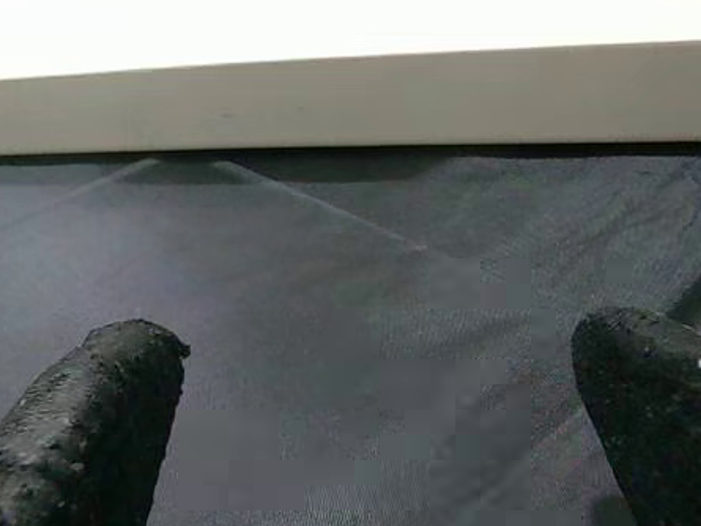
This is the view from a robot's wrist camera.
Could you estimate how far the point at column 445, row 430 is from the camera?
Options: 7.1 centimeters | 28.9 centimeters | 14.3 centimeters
14.3 centimeters

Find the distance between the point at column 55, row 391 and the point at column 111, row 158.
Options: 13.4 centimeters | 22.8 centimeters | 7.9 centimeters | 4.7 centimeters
22.8 centimeters

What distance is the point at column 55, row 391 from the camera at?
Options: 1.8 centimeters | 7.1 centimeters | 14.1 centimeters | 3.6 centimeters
7.1 centimeters

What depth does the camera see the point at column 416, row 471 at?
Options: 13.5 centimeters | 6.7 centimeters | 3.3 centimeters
13.5 centimeters

